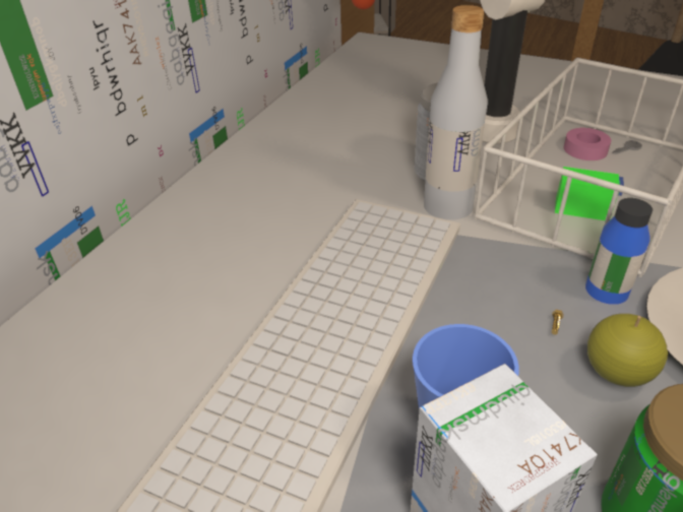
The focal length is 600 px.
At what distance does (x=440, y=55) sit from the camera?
1111mm

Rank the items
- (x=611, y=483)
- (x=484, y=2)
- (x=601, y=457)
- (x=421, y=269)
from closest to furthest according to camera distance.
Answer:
1. (x=611, y=483)
2. (x=601, y=457)
3. (x=421, y=269)
4. (x=484, y=2)

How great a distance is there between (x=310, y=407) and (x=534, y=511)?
210mm

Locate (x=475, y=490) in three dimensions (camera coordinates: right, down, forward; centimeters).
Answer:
(7.1, 12.5, 31.9)

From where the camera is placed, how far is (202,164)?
822 millimetres

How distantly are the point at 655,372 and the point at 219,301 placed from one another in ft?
1.319

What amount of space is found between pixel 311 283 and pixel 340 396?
0.467 feet

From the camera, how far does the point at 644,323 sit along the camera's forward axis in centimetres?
49.1

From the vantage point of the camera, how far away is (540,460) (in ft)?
1.044

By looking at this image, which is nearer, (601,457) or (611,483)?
(611,483)

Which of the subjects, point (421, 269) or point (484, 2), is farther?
point (484, 2)

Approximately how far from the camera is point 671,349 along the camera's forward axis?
0.521 metres

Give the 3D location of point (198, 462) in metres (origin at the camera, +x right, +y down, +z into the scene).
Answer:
(-0.106, 0.153, 0.450)

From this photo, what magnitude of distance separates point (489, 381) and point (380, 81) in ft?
2.494

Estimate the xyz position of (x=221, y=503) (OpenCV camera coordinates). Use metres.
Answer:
(-0.084, 0.173, 0.424)

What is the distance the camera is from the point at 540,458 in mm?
319

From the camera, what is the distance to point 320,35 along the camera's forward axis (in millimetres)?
1163

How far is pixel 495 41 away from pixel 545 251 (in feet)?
0.984

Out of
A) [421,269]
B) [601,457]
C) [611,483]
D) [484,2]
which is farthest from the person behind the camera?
[484,2]

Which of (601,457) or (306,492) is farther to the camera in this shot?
(601,457)

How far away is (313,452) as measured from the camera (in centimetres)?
45.7

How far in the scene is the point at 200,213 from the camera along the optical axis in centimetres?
73.0

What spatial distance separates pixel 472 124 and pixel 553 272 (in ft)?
0.586
